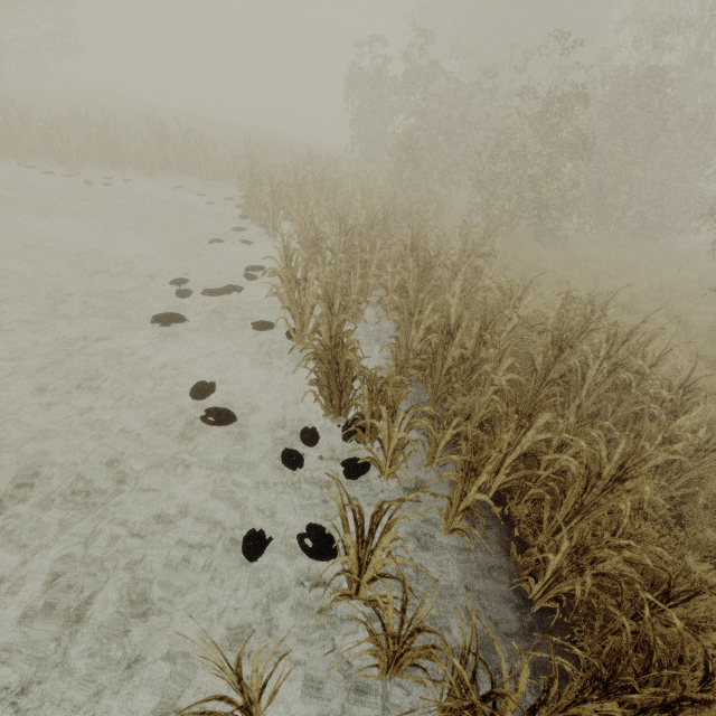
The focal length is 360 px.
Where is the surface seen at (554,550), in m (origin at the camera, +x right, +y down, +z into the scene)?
(2.15, 2.12, 3.93)

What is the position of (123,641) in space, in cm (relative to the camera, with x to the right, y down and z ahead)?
(-214, 259, 327)

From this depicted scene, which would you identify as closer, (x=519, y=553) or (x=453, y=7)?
(x=519, y=553)

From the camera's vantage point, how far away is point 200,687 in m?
3.06

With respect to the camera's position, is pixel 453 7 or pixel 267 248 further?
pixel 453 7

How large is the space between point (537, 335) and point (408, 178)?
9.53m

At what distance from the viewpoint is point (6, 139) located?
482 inches

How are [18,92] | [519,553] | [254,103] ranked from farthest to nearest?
1. [254,103]
2. [18,92]
3. [519,553]

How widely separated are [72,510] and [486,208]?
13810mm

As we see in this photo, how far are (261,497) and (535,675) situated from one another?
3.28 metres

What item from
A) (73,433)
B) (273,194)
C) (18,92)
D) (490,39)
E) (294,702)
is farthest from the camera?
(18,92)

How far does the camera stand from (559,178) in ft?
39.4

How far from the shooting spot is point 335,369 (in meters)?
4.93

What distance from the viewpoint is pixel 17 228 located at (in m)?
9.38

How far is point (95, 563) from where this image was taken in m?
3.73

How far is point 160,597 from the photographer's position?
3.56m

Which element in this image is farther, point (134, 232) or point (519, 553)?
point (134, 232)

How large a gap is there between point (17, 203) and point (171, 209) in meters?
4.10

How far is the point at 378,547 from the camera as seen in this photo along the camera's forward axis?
262 centimetres

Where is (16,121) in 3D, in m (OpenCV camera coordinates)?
(-12.01, -8.31, 12.58)

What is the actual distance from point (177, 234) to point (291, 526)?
9766 millimetres
